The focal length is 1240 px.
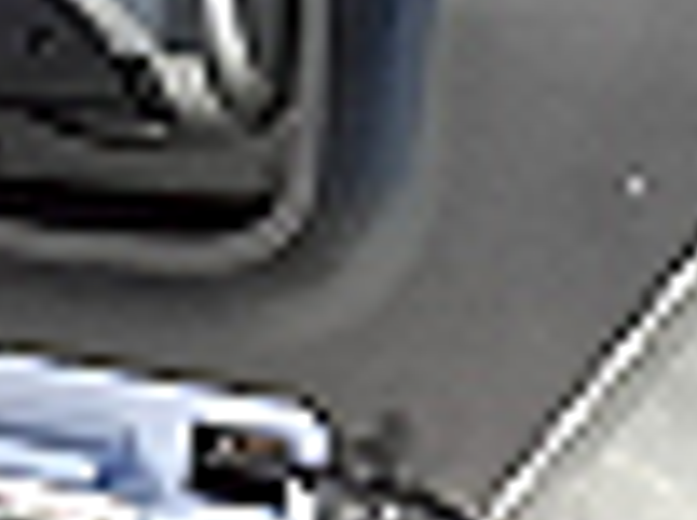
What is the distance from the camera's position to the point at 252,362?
43.9cm

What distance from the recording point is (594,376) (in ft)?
1.30

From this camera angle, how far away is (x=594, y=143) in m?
0.39

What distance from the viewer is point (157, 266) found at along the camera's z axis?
1.404 ft

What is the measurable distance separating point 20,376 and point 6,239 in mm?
56

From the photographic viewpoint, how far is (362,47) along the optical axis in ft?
1.33

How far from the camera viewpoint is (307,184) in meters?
0.40

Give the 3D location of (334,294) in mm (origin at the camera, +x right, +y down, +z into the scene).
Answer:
(-4, 11, 425)

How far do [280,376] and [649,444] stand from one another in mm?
366

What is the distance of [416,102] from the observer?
41.0 cm

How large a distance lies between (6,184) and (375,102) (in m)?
0.17

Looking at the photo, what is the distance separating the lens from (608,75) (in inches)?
15.38

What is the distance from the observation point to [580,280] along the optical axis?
15.63 inches

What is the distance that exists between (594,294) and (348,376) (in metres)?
0.09

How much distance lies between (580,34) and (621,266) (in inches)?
2.99

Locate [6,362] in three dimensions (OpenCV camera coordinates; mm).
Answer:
(-128, 37, 479)

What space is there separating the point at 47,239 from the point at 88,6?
132 millimetres

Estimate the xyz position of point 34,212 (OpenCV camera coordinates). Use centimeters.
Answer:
(-11.6, -1.9, 46.4)
